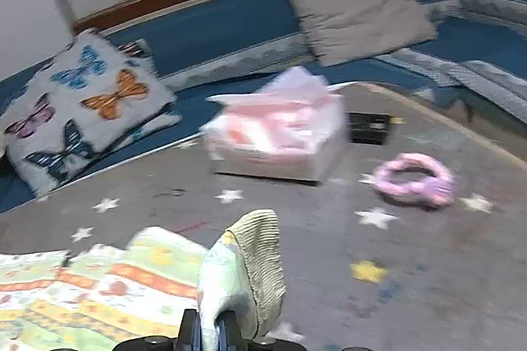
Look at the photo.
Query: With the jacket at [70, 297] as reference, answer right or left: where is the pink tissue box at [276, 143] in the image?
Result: right
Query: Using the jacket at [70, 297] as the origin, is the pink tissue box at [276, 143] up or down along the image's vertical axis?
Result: up
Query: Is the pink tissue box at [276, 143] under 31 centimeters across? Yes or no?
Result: Yes
